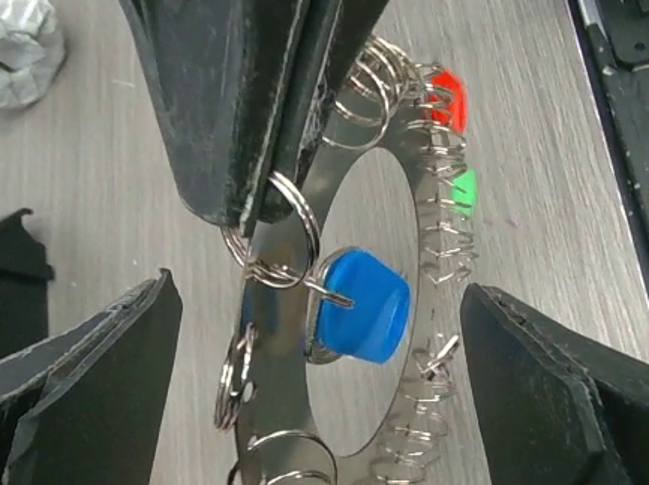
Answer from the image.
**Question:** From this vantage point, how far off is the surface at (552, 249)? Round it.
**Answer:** 15 in

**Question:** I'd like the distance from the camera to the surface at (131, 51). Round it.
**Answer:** 22 in

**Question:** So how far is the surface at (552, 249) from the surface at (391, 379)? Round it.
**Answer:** 5 in

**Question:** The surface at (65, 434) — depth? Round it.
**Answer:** 3 in

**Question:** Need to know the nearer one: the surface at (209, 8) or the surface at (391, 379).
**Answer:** the surface at (209, 8)

